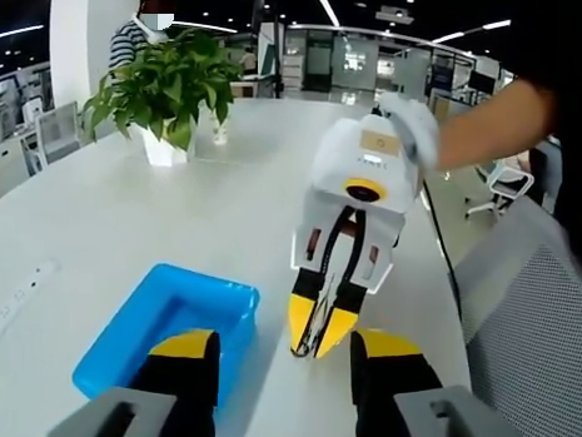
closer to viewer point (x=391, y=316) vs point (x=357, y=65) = Point (x=391, y=316)
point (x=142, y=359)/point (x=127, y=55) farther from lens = Point (x=127, y=55)
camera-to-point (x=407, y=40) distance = 4538 millimeters
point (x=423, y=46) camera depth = 4498 millimeters
